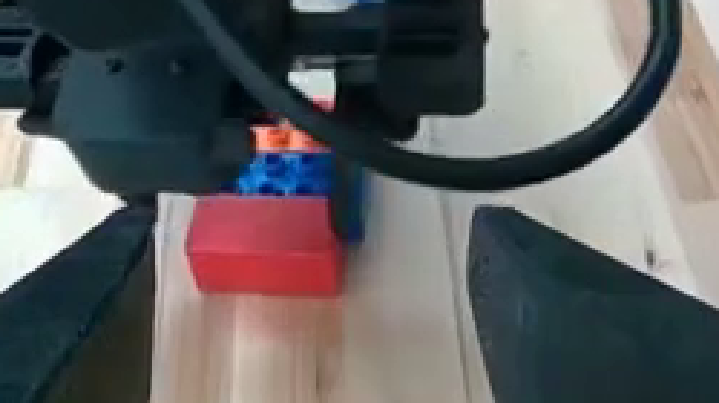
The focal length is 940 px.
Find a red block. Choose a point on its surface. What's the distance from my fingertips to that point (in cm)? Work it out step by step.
Where the fingertips would meet: pixel (310, 254), depth ≈ 11.0 cm
Red block: pixel (263, 246), depth ≈ 36.8 cm
Ahead = object depth - fingertip depth = 36.8 - 11.0 = 25.8 cm
Right of the fingertips ≈ 0.5 cm
Down from the fingertips ≈ 4.2 cm
Distance = √(ahead² + right² + down²) = √(25.8² + 0.5² + 4.2²) = 26.1 cm
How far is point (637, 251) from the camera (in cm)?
36.6
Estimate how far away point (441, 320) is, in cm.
36.3
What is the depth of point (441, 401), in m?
0.339
